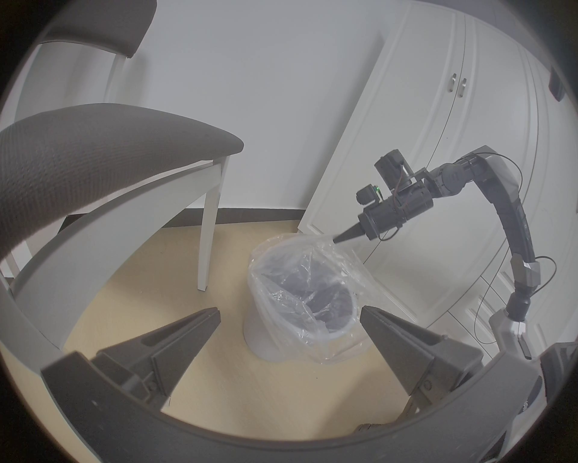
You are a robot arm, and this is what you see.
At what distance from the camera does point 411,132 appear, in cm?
44 centimeters
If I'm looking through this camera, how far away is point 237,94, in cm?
45 centimeters
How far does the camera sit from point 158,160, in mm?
65 millimeters
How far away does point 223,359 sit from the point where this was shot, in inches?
12 inches
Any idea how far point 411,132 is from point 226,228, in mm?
928 millimeters
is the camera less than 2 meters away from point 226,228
yes
